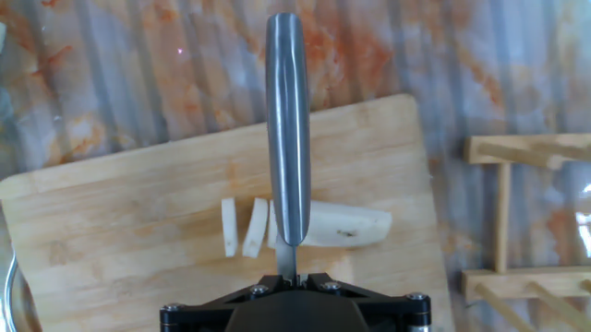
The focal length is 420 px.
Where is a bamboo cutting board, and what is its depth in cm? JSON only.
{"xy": [114, 218], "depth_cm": 33.3}
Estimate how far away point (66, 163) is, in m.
0.33
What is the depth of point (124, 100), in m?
0.34
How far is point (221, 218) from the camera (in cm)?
33.4
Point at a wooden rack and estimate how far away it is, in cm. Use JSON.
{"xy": [548, 284], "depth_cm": 34.8}
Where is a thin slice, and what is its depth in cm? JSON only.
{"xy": [255, 234], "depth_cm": 30.4}
